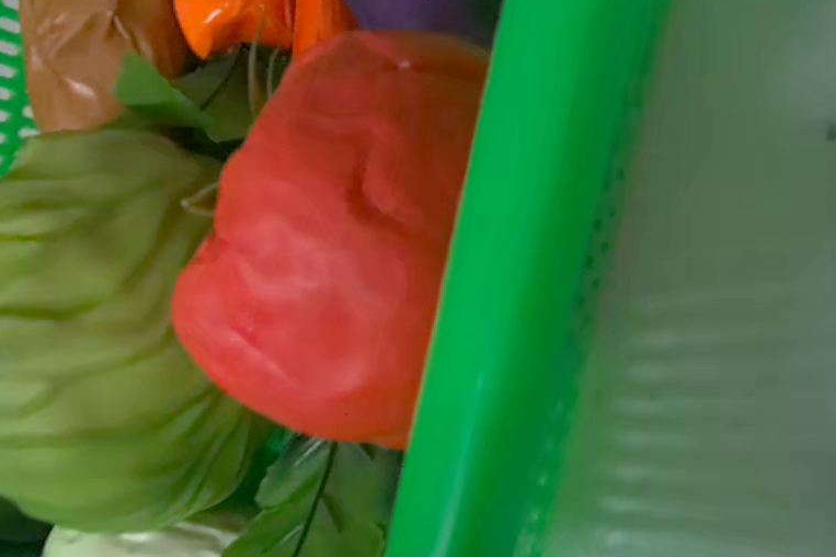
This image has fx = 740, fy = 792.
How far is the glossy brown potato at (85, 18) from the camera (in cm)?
23.2
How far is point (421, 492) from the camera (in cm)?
10.7
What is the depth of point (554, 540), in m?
0.18
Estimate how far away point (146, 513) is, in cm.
17.6
